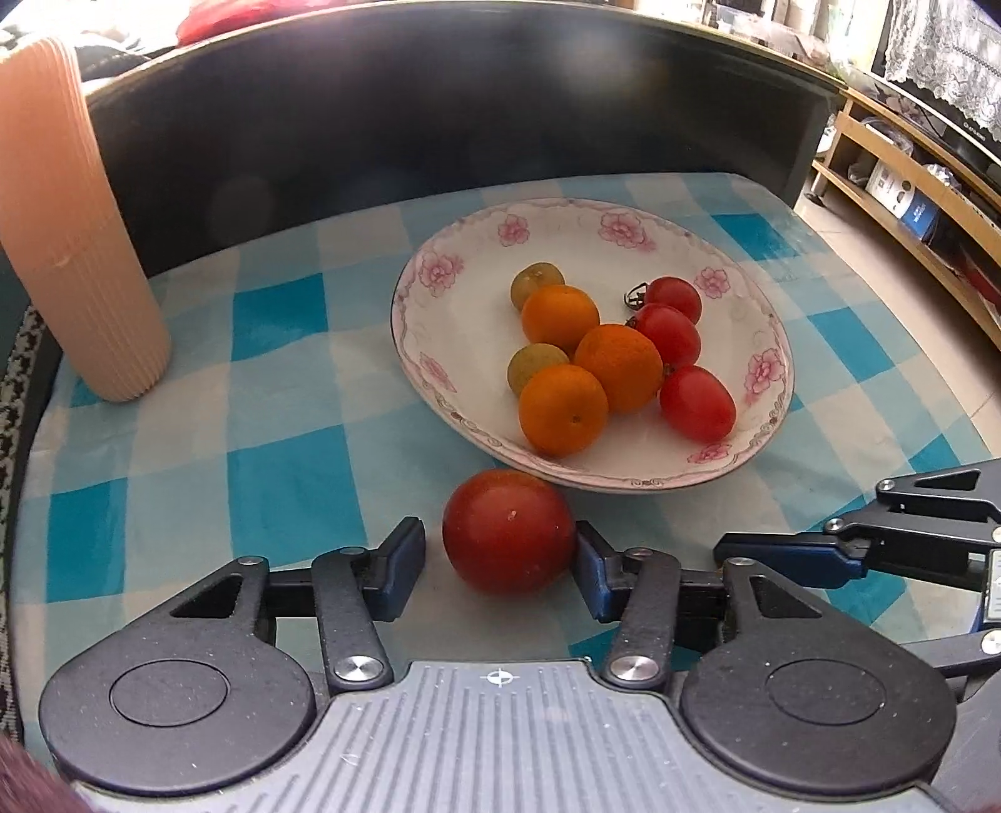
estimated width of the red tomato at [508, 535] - 4 cm
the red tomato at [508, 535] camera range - 12 cm
